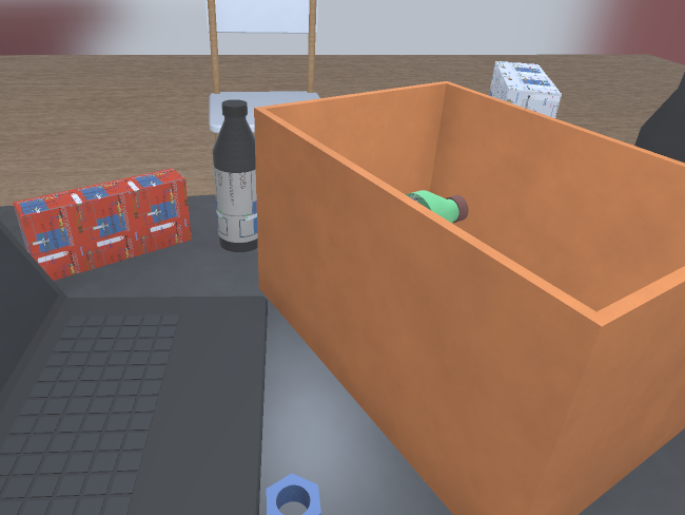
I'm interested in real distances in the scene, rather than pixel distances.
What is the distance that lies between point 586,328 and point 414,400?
0.178 m

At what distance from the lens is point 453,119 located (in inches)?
25.32

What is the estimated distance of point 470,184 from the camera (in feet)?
2.129

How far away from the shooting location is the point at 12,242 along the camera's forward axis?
1.737 ft

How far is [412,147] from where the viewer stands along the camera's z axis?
25.84 inches

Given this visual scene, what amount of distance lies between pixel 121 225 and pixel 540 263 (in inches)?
19.48

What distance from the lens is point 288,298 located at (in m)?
0.570

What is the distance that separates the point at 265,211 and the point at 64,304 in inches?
9.47

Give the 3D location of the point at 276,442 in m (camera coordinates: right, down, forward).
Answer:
(-0.056, 0.156, 0.455)

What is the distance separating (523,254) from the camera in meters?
0.611

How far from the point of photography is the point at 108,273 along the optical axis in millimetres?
642

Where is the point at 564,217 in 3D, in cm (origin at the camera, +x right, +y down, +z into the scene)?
(22.9, -4.1, 55.3)

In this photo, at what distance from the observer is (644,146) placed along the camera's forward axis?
0.624m

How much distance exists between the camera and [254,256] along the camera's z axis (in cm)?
69.3

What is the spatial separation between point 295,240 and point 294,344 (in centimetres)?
11.5

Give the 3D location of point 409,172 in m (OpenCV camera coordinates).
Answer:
(0.085, -0.108, 0.675)
